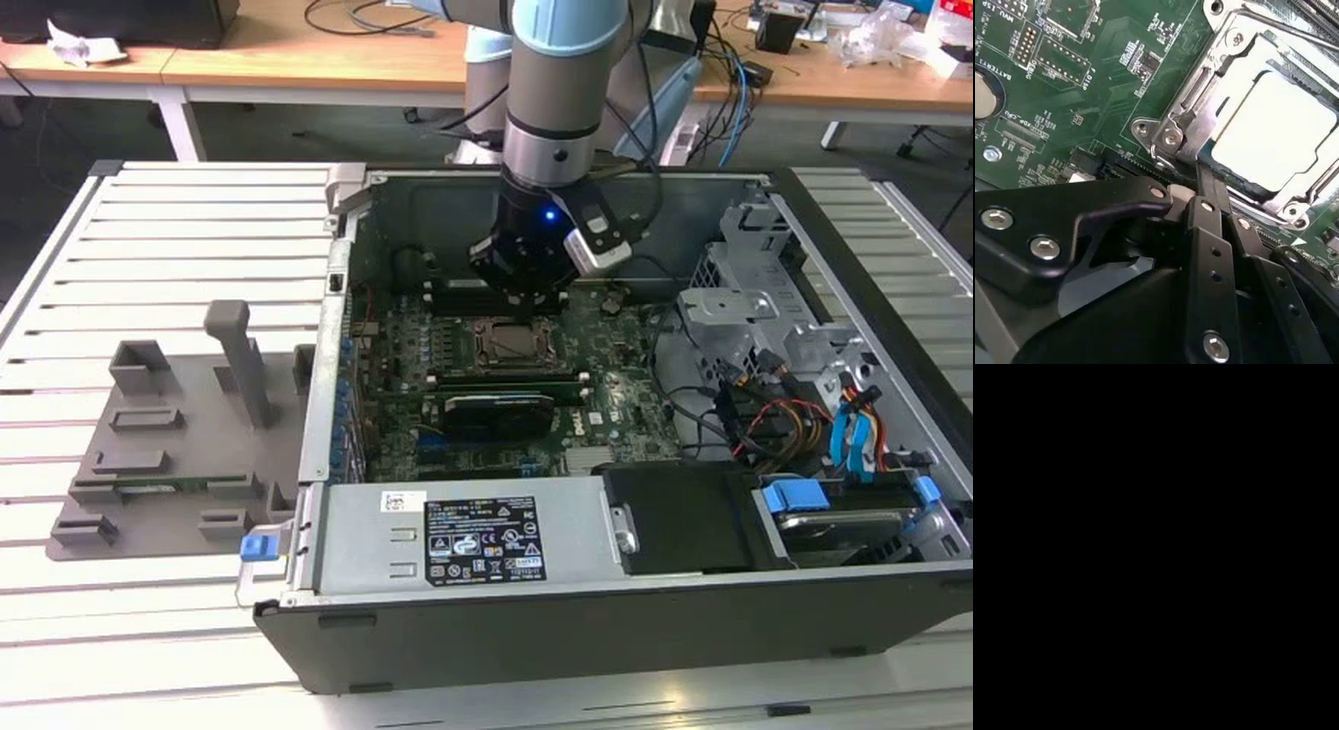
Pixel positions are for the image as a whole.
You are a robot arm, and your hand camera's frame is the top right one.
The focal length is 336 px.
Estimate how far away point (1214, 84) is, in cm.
13.4
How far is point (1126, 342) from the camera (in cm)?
6.4
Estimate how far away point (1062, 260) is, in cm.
7.0
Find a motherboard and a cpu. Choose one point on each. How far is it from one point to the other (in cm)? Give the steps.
Motherboard: pixel (1080, 76), depth ≈ 13.8 cm
Cpu: pixel (1276, 123), depth ≈ 14.0 cm
Offset in the image plane ≈ 8.4 cm
Depth offset = 14.0 - 13.8 = 0.2 cm
Straight-line distance = √(offset in the image plane² + depth offset²) = √(8.4² + 0.2²) = 8.4 cm
